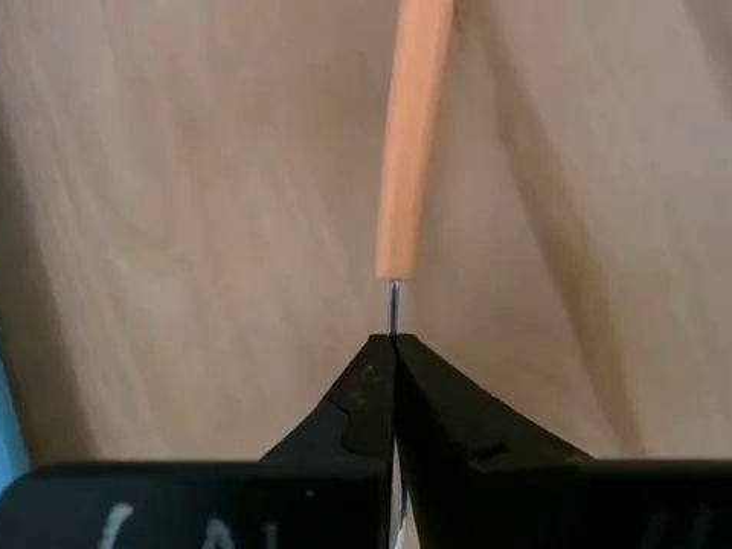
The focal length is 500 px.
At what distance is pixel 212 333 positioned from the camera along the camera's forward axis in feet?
0.46

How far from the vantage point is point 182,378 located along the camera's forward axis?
0.466 feet

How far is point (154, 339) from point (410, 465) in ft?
0.30

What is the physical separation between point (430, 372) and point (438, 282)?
0.146 feet

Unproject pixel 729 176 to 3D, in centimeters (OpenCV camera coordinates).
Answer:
(8.2, -2.2, 11.4)

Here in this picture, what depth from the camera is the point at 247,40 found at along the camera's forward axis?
0.14 meters

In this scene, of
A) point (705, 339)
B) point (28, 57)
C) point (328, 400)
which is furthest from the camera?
point (28, 57)

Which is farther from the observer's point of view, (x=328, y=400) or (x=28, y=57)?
(x=28, y=57)

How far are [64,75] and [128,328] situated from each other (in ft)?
0.28

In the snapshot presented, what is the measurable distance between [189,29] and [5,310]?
0.352ft

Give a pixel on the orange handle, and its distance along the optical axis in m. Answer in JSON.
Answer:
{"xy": [407, 138], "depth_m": 0.123}

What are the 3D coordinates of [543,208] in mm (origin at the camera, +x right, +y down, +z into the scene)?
(43, -16, 122)

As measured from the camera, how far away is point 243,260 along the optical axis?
13.9 cm

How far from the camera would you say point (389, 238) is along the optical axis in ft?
0.41

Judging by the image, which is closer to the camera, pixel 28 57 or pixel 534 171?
pixel 534 171

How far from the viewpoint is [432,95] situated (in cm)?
12.3

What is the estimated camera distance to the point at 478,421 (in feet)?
0.22

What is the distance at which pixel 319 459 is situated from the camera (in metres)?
0.06
